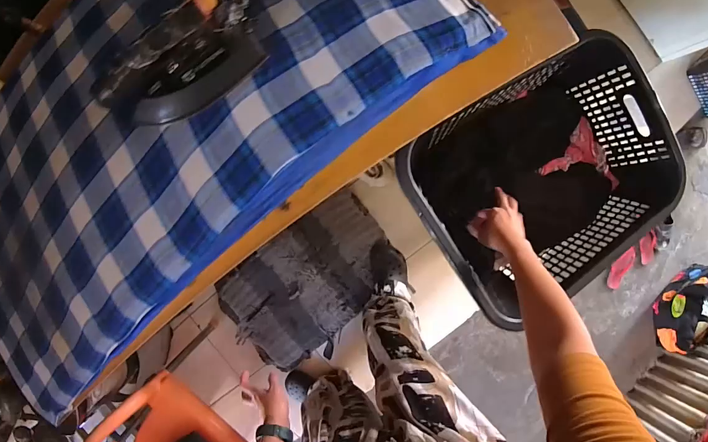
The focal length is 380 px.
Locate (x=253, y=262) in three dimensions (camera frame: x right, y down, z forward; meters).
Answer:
(-0.323, 0.129, 1.190)

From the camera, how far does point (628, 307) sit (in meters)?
1.191

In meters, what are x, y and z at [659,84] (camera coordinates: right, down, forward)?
(1.202, -0.585, 1.113)

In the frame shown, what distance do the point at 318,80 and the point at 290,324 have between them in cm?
90.2

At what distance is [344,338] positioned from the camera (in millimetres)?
1201

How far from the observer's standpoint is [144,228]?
1.494 feet

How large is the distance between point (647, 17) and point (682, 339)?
52.00 inches

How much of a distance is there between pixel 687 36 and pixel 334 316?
1.742m

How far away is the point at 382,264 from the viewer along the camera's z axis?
113.2 centimetres

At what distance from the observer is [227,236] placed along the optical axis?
1.545ft

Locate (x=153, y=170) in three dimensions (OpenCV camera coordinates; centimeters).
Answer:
(-26.9, -6.6, 45.4)

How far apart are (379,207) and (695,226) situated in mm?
1378

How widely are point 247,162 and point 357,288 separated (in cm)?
80.3

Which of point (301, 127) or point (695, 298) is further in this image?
point (695, 298)

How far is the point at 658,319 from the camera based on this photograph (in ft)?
3.786

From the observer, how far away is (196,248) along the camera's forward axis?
0.467m

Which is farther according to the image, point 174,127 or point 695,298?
point 695,298

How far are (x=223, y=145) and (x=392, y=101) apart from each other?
21.7cm

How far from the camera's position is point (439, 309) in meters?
1.196

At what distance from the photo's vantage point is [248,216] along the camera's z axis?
0.466 m

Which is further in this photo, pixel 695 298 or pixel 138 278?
pixel 695 298
